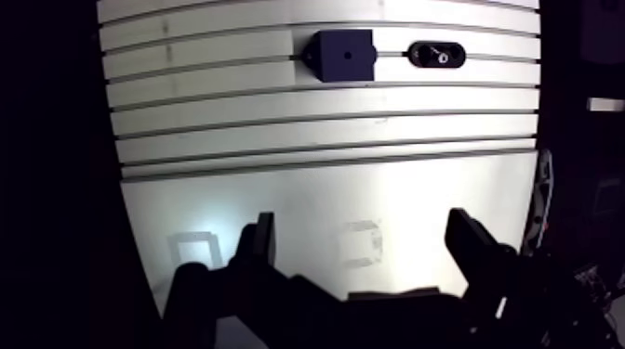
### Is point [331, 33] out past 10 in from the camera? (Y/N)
Y

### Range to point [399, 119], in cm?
57.6 cm

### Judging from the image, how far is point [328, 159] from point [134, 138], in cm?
33.6 cm

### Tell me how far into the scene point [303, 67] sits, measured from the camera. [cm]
54.1 cm

